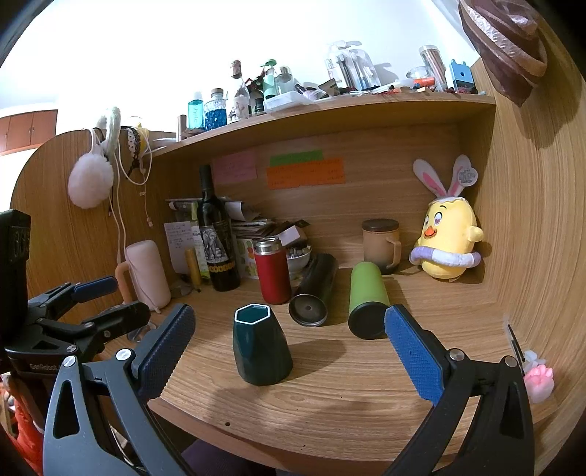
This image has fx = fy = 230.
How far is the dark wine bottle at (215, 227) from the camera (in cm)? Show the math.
Real size: about 6.7 cm
Edge pixels: (200, 231), (229, 224)
Size in the image = sqrt((229 - 200)^2 + (231 - 224)^2) = 30 px
Distance from the camera = focal length * real size / size in the image = 230 * 6.7 / 30 = 51.4 cm
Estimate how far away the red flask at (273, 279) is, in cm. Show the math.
Real size: about 13.3 cm
Edge pixels: (267, 236), (277, 303)
Size in the image = sqrt((277 - 267)^2 + (303 - 236)^2) = 68 px
Distance from the camera = focal length * real size / size in the image = 230 * 13.3 / 68 = 45.0 cm
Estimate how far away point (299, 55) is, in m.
0.48
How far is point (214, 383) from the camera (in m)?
0.24
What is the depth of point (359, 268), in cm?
40.6
